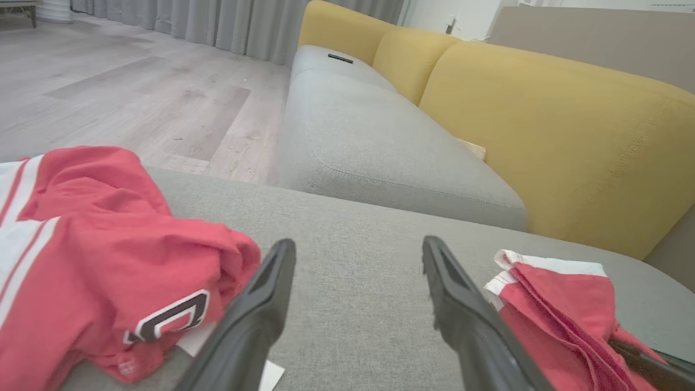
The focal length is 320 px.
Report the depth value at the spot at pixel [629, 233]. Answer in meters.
0.712 metres
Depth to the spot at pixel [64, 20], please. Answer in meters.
2.508 metres
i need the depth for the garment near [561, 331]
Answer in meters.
0.213 metres
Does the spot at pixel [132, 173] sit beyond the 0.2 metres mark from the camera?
yes
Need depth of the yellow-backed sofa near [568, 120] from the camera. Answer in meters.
0.768 metres
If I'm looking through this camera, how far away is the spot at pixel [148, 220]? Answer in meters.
0.207 metres
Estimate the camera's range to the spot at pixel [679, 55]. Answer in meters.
0.825 metres
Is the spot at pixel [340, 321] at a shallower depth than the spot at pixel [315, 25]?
yes
